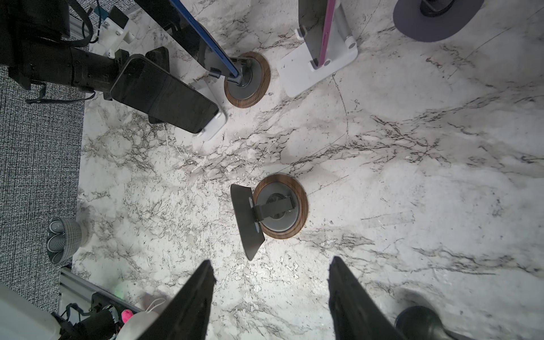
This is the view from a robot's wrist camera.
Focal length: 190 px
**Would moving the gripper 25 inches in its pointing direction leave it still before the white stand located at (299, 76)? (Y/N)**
N

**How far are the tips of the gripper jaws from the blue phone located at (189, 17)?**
roughly 8.9 inches

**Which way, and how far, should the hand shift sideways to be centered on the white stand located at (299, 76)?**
right 2.3 inches

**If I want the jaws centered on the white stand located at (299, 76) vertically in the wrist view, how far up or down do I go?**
up 2.6 inches

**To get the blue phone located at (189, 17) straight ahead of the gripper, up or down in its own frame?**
up

